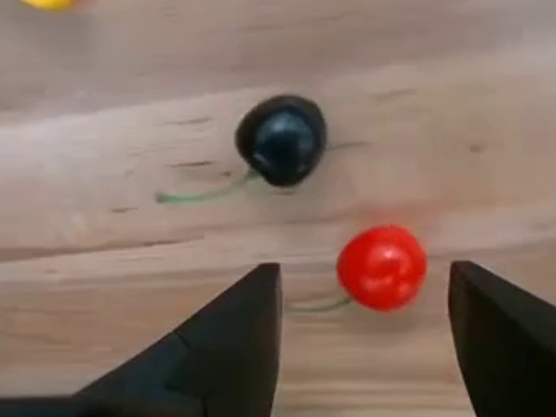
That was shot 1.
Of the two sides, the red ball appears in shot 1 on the right.
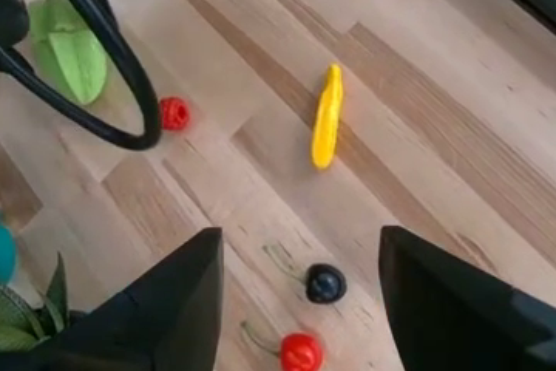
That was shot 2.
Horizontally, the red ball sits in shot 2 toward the left.
